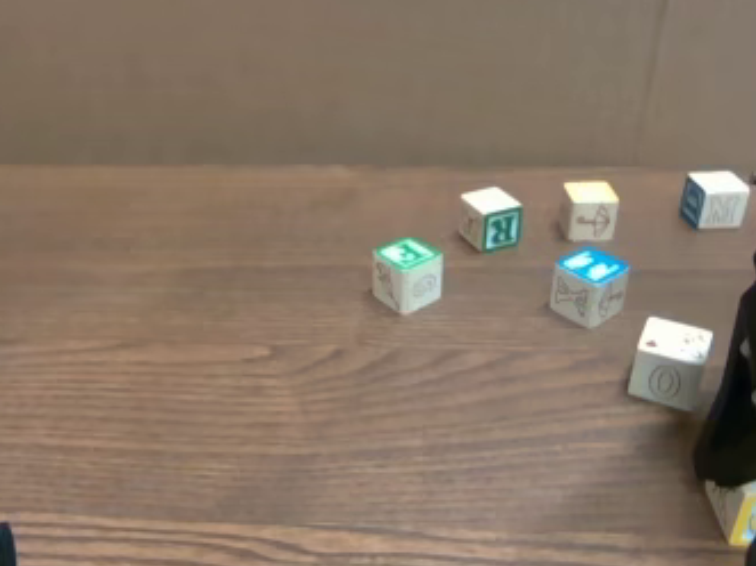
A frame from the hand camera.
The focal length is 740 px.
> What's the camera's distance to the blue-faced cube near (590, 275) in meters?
Approx. 0.403 m.
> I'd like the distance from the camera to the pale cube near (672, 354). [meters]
Approx. 0.342 m.
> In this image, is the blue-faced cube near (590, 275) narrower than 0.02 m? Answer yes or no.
No.
